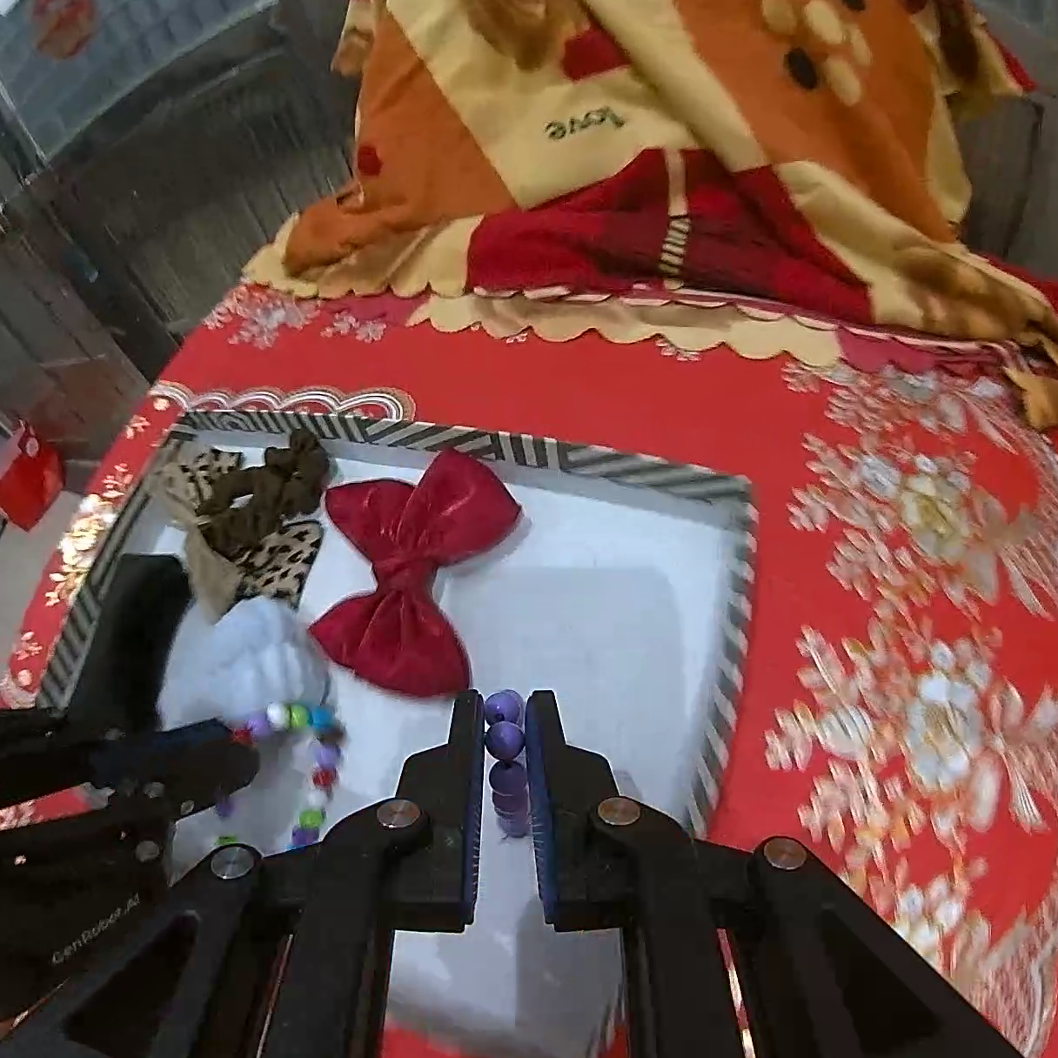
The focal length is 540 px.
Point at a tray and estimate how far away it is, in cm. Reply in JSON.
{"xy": [615, 596], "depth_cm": 21.8}
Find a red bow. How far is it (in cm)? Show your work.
Pixel: (392, 635)
Opposite edges: (370, 682), (436, 456)
Size in the image = √((436 - 370)² + (682 - 456)²) = 235 px
Real size ≈ 10.2 cm
Depth = focal length · real size / size in the image = 540 · 10.2 / 235 = 23.4 cm
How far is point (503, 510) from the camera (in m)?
0.23
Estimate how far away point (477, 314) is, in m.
0.32
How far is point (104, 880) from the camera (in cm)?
9.4
